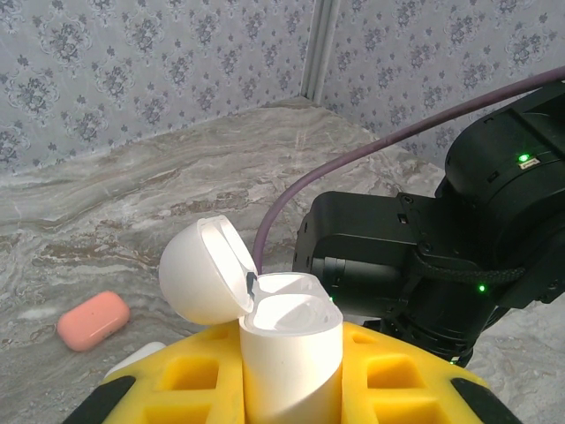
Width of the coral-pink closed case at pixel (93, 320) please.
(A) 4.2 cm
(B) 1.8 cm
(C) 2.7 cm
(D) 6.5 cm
A
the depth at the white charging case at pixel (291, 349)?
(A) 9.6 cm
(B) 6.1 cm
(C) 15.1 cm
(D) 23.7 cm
B
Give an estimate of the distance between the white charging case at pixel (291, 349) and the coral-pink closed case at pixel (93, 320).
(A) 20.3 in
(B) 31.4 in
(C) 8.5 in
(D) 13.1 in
D
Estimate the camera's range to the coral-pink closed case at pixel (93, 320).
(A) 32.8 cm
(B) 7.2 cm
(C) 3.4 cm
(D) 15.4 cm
A
